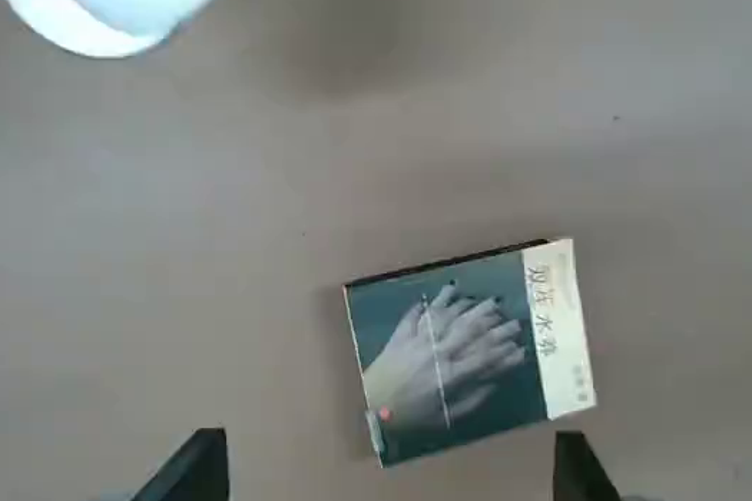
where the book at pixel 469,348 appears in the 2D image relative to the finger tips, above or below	Above.
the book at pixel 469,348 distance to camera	19.2 inches.
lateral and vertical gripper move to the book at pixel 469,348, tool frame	Right by 1.7 inches, then down by 2.8 inches.
